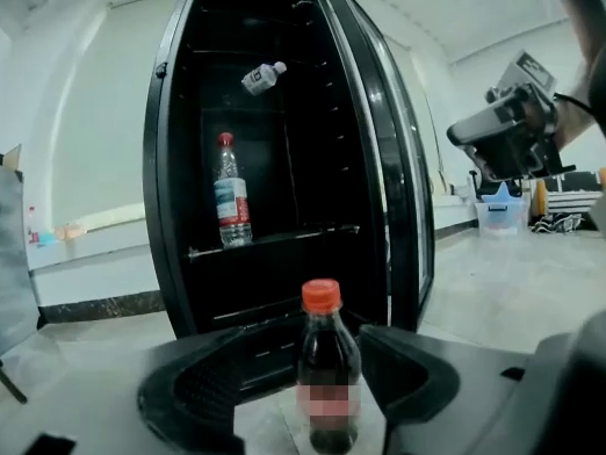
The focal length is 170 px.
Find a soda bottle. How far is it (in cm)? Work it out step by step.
Pixel: (231, 203)
Edge pixels: (215, 191), (245, 187)
Apparent span = √((245 − 215)² + (191 − 187)²) = 30 px
Physical span ≈ 5.8 cm
Depth = focal length × physical span / apparent span = 170 × 5.8 / 30 = 32.9 cm
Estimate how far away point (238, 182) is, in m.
0.318
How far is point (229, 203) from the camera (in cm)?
30.8
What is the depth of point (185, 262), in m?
0.206
